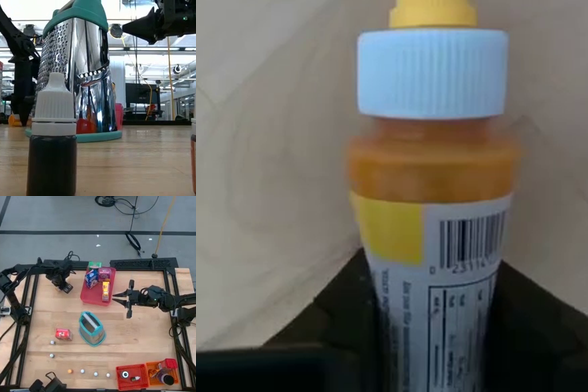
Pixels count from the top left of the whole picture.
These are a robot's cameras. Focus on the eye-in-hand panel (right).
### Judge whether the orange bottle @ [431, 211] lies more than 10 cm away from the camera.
no

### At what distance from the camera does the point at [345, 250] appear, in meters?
approx. 0.107 m

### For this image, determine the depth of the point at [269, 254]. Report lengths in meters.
approx. 0.108 m

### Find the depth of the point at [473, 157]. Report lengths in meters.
approx. 0.066 m

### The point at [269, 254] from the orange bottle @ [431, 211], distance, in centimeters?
approx. 5.7 cm

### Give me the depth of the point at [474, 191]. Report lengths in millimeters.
approx. 67 mm

